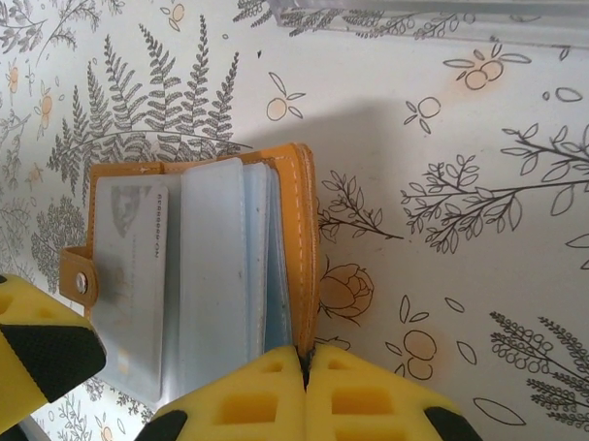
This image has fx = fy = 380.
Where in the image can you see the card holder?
(302, 223)
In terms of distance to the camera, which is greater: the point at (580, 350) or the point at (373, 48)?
the point at (373, 48)
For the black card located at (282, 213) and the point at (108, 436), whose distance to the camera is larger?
I can't spot any black card.
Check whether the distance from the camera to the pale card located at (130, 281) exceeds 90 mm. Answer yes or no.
yes
